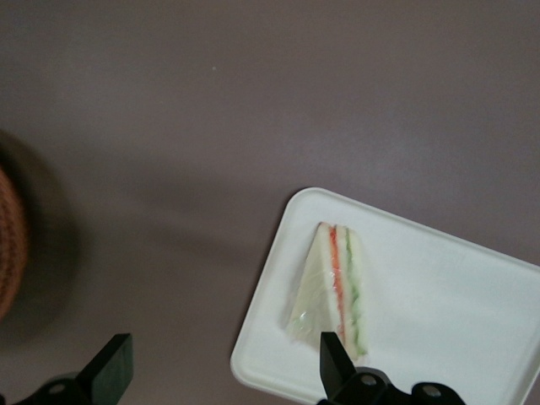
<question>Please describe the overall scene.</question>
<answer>A white rectangular tray holding a wedge-shaped sandwich rests on a plain brownish-grey surface. Part of a round, reddish-brown object with a woven look is visible at the left edge. Two black gripper fingers extend into view from the bottom.</answer>
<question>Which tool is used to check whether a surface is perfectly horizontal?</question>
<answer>A spirit level</answer>
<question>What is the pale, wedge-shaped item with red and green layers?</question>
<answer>It is a sandwich.</answer>
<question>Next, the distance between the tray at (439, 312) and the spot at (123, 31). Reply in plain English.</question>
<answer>About 50.5 centimetres apart.</answer>
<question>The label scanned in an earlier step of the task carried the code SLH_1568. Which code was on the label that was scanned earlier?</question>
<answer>SLH_1568</answer>
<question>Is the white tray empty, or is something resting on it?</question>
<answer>The white tray is not empty, as one item is resting on it.</answer>
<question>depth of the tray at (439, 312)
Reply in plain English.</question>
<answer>Approximately 41.1 centimetres.</answer>
